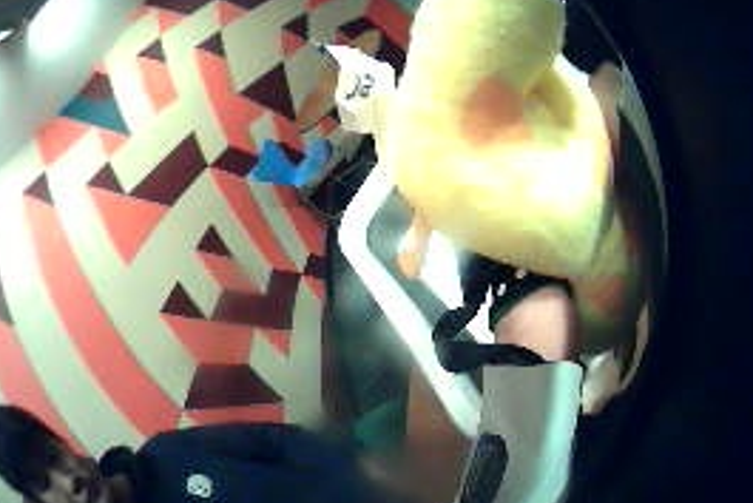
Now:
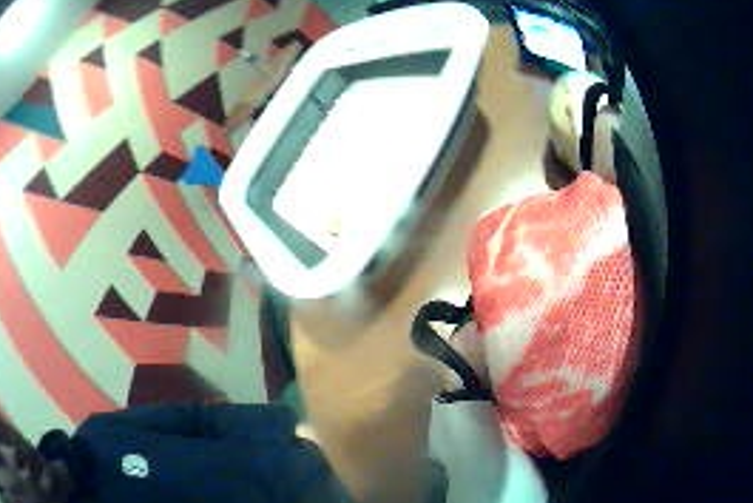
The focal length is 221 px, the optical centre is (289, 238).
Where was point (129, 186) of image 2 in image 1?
[197, 180]
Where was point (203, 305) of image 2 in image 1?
[269, 304]
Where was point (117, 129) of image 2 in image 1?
[183, 123]
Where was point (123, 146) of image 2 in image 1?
[190, 140]
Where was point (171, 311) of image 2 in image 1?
[238, 310]
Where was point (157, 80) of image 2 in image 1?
[221, 73]
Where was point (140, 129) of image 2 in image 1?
[206, 122]
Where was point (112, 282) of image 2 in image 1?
[178, 279]
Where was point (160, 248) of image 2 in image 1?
[228, 245]
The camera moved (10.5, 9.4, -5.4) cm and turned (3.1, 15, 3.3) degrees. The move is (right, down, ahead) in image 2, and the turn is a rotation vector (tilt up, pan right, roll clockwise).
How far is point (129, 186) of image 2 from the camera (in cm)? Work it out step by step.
Same point in image 1: (197, 180)
Lens distortion: too large to triangulate
Depth by eye ≈ 149.3 cm
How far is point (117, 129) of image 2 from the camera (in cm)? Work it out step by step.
Same point in image 1: (183, 123)
Lens distortion: too large to triangulate
Depth by eye ≈ 144.5 cm
